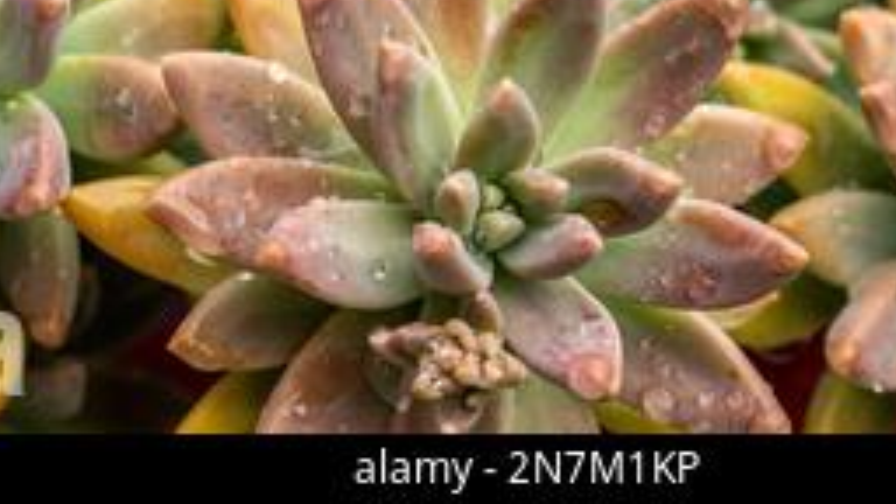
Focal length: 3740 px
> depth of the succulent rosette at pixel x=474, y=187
Looks like 398 mm.
